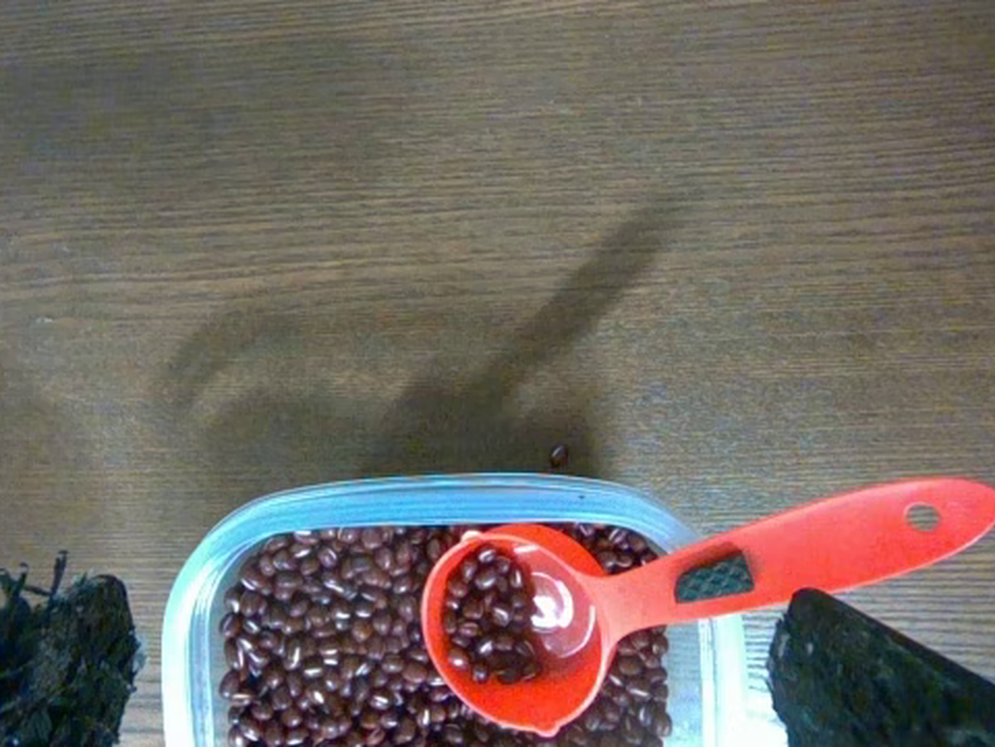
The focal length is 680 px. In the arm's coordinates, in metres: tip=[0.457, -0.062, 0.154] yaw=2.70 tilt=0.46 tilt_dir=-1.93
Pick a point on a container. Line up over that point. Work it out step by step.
Container: pixel (475, 499)
Where the gripper would land: (477, 508)
Gap right in the image ≈ -0.001 m
Gap up in the image ≈ 0.002 m
Image right, in the arm's axes = (cos(yaw), sin(yaw)) = (cos(2.70), sin(2.70)) = (-0.904, 0.427)
Image up, in the arm's axes = (-sin(yaw), cos(yaw)) = (-0.427, -0.904)
Move = gap right * image right + gap up * image up = -0.001 * (-0.904, 0.427) + 0.002 * (-0.427, -0.904) = (0.000, -0.002) m
Target = tip + move = (0.457, -0.062) + (0.000, -0.002) = (0.457, -0.064) m
Length of the move = sqrt(0.000^2 + (-0.002)^2) = 0.002 m
Already lined up (within 0.02 m)? 0.002 < 0.02, so yes
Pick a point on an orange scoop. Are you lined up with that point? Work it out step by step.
Orange scoop: pixel (844, 540)
Where the gripper would land: (477, 508)
Gap right in the image ≈ 0.076 m
Gap up in the image ≈ 0.001 m
Image right, in the arm's axes = (cos(yaw), sin(yaw)) = (cos(2.70), sin(2.70)) = (-0.904, 0.427)
Image up, in the arm's axes = (-sin(yaw), cos(yaw)) = (-0.427, -0.904)
Move = gap right * image right + gap up * image up = 0.076 * (-0.904, 0.427) + 0.001 * (-0.427, -0.904) = (-0.069, 0.032) m
Target = tip + move = (0.457, -0.062) + (-0.069, 0.032) = (0.388, -0.030) m
Length of the move = sqrt((-0.069)^2 + 0.032^2) = 0.076 m
Lined up (within 0.02 m)? 0.076 >= 0.02, so no
